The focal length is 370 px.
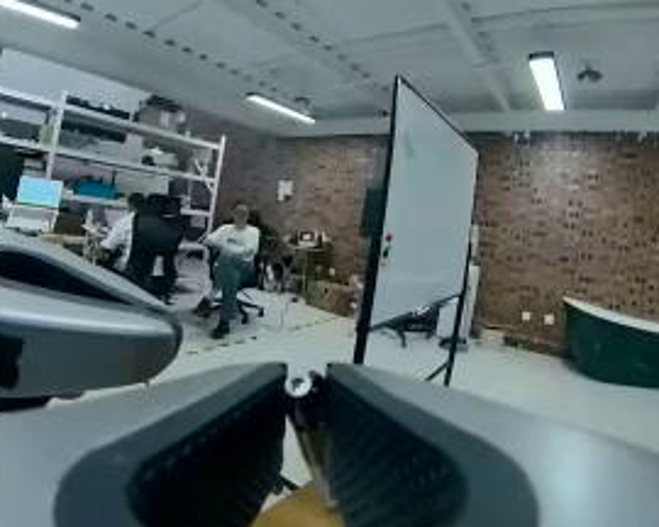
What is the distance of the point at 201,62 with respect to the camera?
12.609 ft

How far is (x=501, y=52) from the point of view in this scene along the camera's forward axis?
292.8 centimetres

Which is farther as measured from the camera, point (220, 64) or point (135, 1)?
point (220, 64)

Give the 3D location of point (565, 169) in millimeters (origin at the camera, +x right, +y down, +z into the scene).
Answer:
(2630, -945, 3638)

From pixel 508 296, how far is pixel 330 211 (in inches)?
100.34

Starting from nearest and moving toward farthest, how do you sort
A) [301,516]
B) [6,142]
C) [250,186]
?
[301,516] → [6,142] → [250,186]

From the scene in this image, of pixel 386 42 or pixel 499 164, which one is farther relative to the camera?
pixel 499 164

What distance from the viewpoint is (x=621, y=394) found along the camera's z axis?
2766 mm

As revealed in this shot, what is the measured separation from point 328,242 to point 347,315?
3.677 feet

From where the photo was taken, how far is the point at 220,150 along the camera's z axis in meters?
4.365

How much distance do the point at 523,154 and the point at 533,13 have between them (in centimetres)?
191.5

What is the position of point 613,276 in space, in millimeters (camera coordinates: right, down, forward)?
(2965, 255, 3415)

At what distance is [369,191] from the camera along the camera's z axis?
4661 mm

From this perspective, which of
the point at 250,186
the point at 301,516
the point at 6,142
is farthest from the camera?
the point at 250,186

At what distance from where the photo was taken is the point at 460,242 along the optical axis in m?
2.041

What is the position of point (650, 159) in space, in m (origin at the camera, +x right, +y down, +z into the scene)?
(3.393, -0.922, 3.104)

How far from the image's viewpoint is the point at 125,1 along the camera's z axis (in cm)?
257.1

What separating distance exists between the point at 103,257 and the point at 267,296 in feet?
7.819

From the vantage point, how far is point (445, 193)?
1703 mm

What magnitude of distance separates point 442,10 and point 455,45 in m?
0.948

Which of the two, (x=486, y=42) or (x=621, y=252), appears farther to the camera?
(x=621, y=252)

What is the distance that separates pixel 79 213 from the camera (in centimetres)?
341.1

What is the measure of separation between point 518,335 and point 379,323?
3.369 meters
